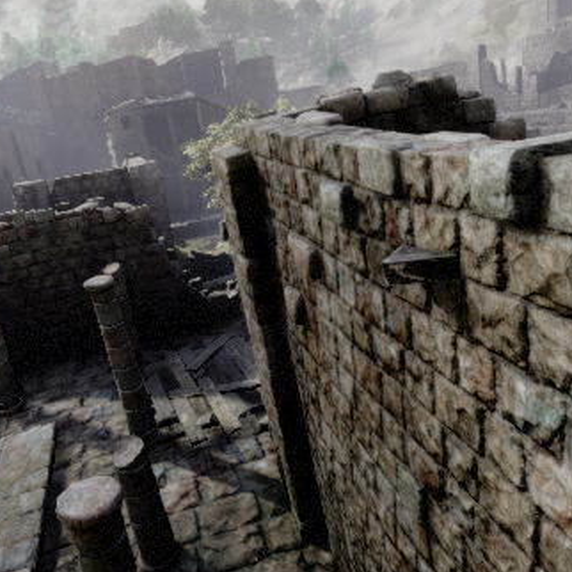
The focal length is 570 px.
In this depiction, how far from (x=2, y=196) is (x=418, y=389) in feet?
134

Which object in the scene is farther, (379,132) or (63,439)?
(63,439)

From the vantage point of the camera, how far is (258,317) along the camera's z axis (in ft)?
27.8

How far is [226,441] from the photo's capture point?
1281 cm

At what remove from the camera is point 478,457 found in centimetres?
400

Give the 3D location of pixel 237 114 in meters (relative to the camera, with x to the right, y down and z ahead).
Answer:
(-2.70, -9.35, 29.95)

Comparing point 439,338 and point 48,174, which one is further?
point 48,174

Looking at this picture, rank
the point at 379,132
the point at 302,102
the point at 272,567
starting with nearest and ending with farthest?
the point at 379,132 → the point at 272,567 → the point at 302,102

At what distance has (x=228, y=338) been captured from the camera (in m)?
17.3

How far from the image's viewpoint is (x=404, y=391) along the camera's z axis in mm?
4918

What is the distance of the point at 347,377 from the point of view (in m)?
6.23

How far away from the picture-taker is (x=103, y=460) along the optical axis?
497 inches

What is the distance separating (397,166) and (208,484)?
9.18 metres

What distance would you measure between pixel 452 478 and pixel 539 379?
164 cm

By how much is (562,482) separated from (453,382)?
1.00 metres

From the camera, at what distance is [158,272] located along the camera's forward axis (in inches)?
712

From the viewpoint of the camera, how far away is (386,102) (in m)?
8.36

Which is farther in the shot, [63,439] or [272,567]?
[63,439]

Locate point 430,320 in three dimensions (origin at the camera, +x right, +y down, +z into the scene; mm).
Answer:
(1010, 227, 4172)

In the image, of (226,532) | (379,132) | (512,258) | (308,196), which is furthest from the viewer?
(226,532)

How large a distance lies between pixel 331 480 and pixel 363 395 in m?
2.54

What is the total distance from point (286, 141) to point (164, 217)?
18.6m

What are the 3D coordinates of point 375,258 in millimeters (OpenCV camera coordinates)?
(729, -248, 4802)
